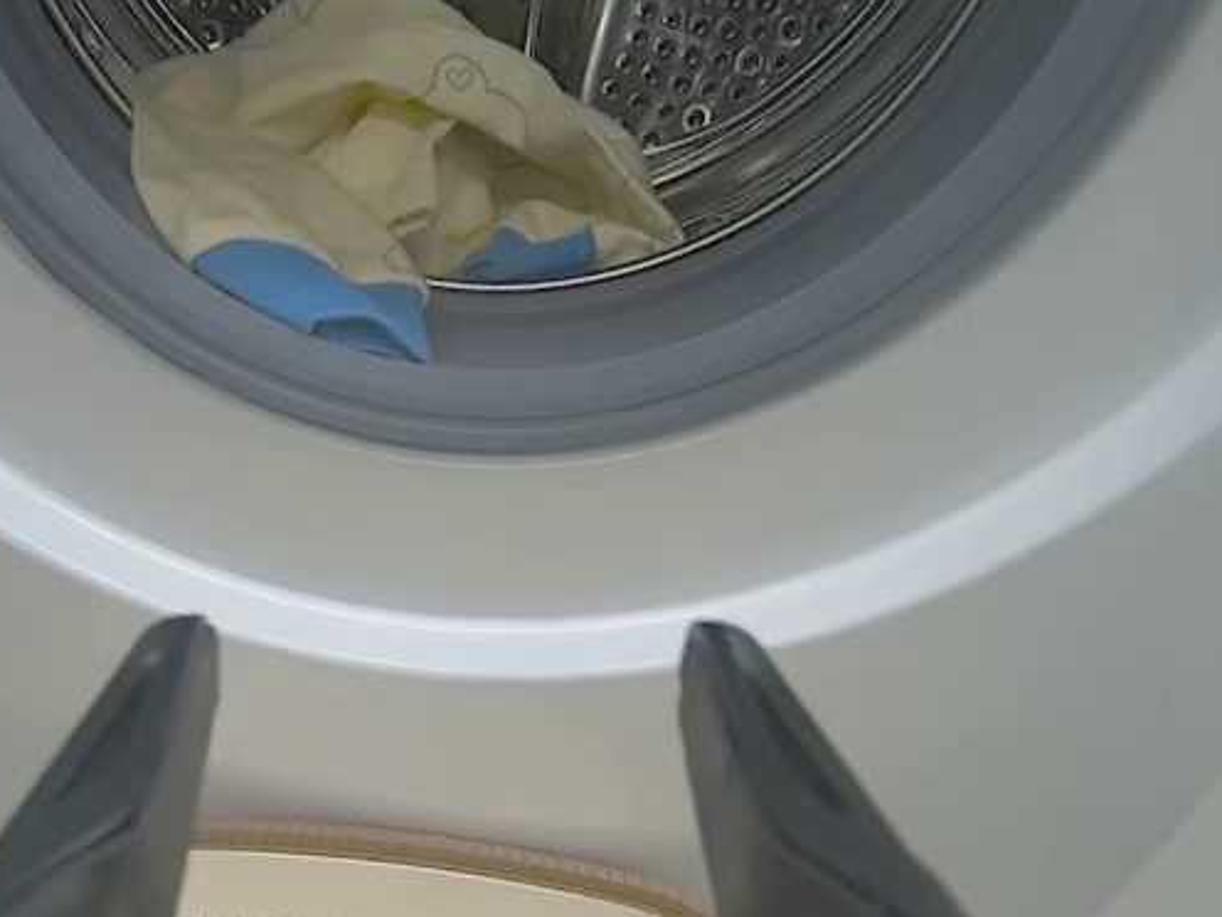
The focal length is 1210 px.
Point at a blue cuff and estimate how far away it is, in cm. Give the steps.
Position in the image: (264, 272)
Endpoints: (198, 259), (427, 329)
Size in pixels = sqrt((427 - 198)^2 + (329 - 259)^2) = 239 px
Actual size: about 7.1 cm
Distance from the camera = focal length * actual size / size in pixels = 1210 * 7.1 / 239 = 35.9 cm
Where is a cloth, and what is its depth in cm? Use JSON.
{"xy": [363, 144], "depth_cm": 43.4}
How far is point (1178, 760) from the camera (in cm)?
39.2
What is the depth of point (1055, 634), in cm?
36.4
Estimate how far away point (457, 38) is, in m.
0.42
